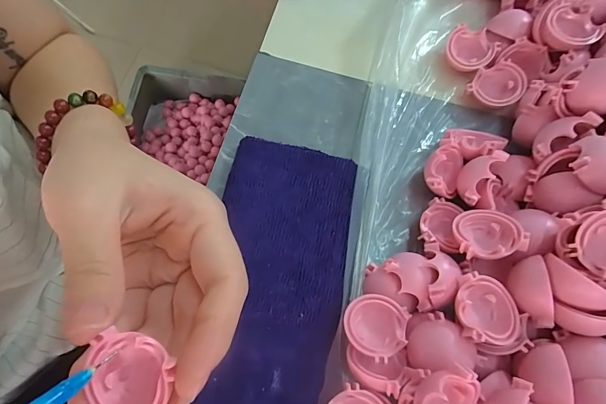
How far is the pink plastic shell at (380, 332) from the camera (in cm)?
16.9
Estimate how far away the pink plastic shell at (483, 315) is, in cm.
15.9
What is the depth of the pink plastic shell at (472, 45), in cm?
23.0
